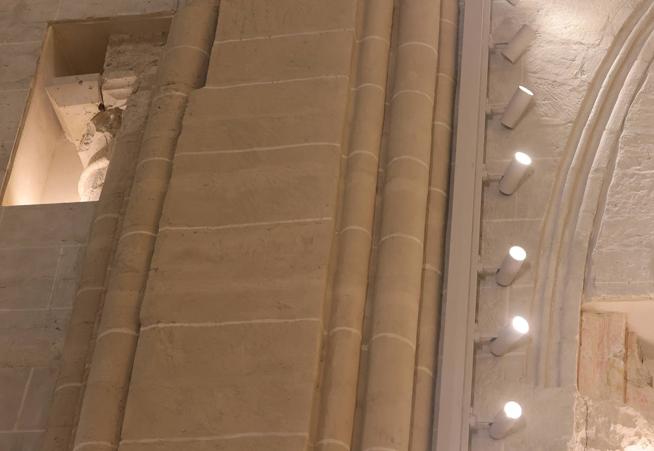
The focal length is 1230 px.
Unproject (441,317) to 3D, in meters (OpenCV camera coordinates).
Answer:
(0.49, 0.40, 5.32)

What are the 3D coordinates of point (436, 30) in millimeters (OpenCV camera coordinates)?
(548, -978, 6199)

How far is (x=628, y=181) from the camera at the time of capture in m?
5.67

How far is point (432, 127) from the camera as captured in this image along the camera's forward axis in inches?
231

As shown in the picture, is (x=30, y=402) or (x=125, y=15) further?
(x=125, y=15)

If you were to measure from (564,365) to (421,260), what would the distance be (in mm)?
760

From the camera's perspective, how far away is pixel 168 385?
504 cm

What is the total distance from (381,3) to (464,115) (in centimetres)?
76

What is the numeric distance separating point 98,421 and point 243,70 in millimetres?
1946

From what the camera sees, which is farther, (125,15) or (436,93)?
(125,15)

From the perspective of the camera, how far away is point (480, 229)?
5.65m

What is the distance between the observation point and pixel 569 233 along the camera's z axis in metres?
5.54

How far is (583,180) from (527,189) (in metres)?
0.26

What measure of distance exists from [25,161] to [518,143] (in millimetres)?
2774

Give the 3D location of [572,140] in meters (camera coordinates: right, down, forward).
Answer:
(1.17, -0.41, 5.87)

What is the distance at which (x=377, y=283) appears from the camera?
5.26 metres

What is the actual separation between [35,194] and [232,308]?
7.35ft

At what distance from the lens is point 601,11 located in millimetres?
6353

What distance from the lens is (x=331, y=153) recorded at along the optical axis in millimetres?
5575

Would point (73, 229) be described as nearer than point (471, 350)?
No

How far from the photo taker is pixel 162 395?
16.4 ft
